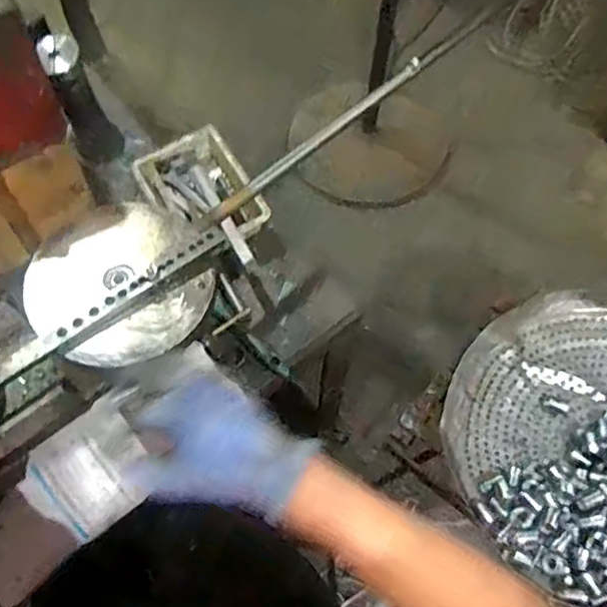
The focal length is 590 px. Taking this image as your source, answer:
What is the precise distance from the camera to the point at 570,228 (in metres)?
1.84

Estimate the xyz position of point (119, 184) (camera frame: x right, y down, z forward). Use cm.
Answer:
(-26.7, -17.1, 85.4)

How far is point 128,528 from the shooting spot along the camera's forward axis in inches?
25.00

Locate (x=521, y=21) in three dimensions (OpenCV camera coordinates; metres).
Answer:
(0.676, -0.878, 1.994)

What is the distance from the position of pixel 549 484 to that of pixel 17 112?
697 millimetres

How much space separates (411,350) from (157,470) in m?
1.18

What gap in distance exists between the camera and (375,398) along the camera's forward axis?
1.43 m

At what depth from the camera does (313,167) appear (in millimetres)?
1677

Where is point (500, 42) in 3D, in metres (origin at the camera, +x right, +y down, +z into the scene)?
(0.637, -0.849, 2.072)

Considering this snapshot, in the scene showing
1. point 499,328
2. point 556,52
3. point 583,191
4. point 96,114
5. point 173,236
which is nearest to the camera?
point 173,236

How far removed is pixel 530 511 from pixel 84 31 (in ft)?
2.93

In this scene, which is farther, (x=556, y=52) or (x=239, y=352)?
(x=556, y=52)

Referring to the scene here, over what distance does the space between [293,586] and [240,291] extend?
35.4 cm

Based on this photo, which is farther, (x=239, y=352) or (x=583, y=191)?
(x=583, y=191)

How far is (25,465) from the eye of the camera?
60.2cm

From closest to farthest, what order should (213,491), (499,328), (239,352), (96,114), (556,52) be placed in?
1. (213,491)
2. (239,352)
3. (499,328)
4. (96,114)
5. (556,52)

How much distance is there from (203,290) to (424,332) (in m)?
1.01

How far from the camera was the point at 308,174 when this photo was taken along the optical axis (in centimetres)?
167.6

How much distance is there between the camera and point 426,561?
374 millimetres

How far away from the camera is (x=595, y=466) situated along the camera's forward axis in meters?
0.70

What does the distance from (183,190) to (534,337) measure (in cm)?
50.0

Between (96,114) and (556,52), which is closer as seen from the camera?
(96,114)

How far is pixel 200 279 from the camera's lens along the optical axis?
0.59 metres
